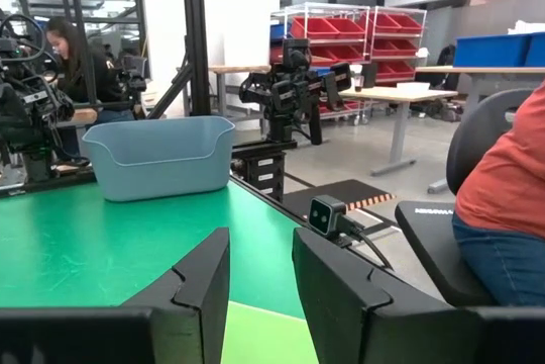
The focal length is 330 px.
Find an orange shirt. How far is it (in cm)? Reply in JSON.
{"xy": [504, 193], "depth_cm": 64.9}
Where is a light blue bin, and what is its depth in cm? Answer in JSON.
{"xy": [144, 152], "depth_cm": 71.8}
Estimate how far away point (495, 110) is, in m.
0.725
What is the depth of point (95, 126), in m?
0.657
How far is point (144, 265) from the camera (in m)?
0.409
